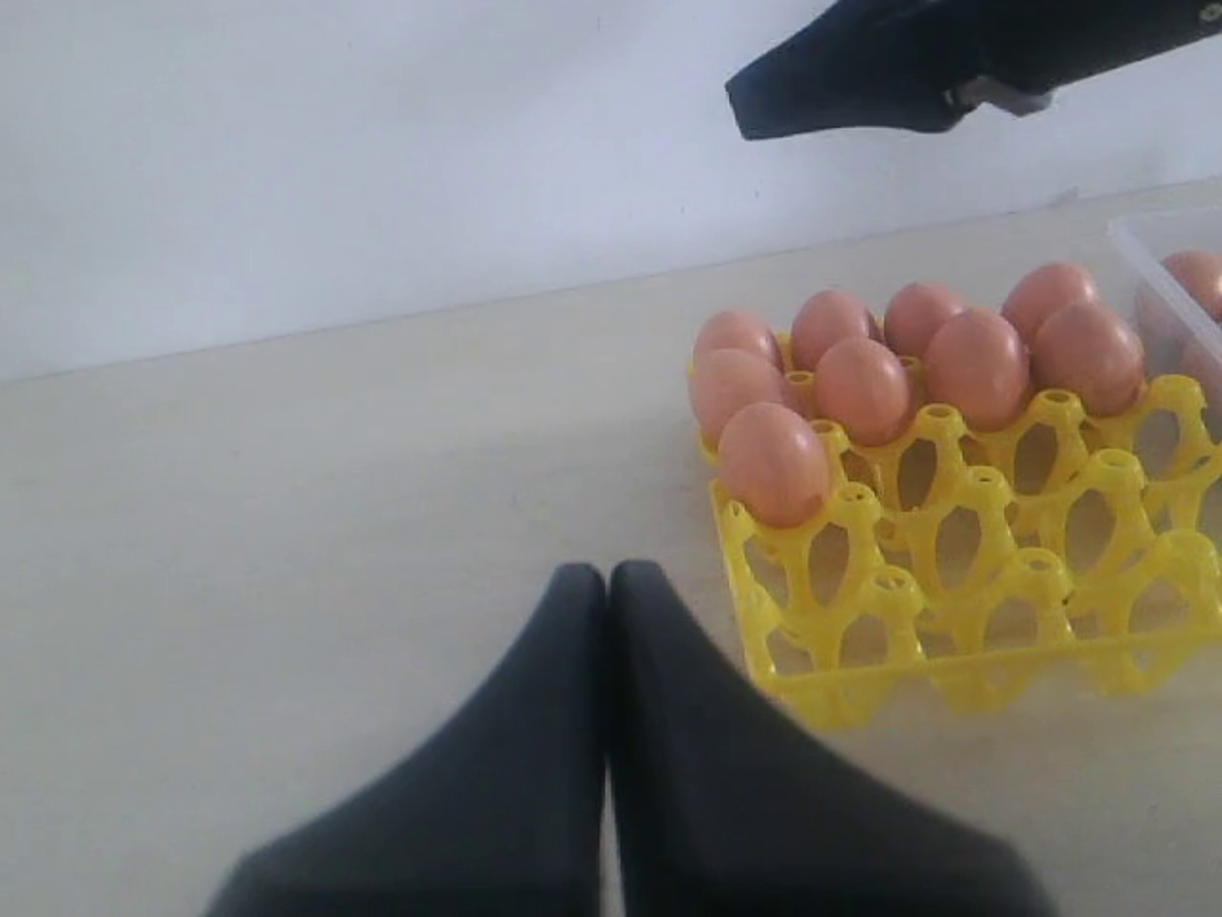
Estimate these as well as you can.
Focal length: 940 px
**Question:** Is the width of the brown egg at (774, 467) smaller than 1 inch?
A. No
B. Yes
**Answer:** A

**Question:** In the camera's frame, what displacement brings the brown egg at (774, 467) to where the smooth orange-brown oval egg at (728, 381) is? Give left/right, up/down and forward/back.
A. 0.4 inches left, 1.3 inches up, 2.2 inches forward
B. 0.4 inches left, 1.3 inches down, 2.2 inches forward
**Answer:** A

